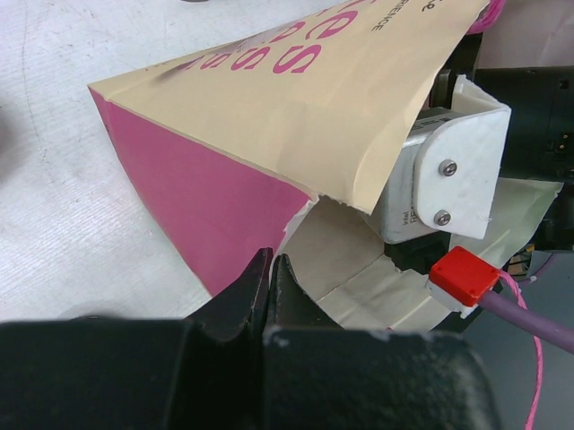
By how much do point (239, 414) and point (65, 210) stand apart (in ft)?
1.070

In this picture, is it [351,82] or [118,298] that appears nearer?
[351,82]

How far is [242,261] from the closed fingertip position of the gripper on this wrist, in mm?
18

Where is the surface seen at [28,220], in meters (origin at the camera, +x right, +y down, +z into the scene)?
(-0.231, 0.002, 0.314)

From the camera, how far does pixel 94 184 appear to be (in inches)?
13.19

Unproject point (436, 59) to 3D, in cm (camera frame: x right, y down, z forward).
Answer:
(4.7, -5.0, 10.9)

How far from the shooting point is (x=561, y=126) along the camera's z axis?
0.157 metres

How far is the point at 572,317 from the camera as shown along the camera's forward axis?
549mm

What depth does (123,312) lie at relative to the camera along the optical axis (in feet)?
1.108

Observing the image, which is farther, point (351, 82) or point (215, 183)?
point (215, 183)

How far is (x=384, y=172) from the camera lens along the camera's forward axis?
0.105m

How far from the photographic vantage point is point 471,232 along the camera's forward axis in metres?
0.136

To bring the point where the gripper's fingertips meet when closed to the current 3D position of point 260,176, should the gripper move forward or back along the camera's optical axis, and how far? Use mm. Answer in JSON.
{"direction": "back", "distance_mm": 22}

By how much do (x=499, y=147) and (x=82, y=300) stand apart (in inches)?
13.71

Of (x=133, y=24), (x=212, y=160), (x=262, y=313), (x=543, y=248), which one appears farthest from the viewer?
(x=543, y=248)

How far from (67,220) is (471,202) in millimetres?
334

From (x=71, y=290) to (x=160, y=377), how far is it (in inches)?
13.81

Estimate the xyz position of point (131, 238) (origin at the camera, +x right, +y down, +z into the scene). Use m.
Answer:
(-0.151, 0.019, 0.344)

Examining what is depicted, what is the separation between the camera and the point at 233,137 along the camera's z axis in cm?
13.9

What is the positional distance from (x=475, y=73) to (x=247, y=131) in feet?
0.405

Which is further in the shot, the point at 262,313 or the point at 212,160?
the point at 212,160

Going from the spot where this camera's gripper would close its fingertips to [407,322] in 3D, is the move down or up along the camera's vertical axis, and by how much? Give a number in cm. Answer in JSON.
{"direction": "down", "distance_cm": 4.8}

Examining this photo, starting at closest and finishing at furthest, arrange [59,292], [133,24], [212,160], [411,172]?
[411,172] < [212,160] < [59,292] < [133,24]

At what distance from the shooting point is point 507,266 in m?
0.524

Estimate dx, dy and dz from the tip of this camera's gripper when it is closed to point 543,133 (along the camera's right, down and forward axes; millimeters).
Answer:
(124, -56, 11)

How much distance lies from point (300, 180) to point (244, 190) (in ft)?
0.104

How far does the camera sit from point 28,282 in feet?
1.020
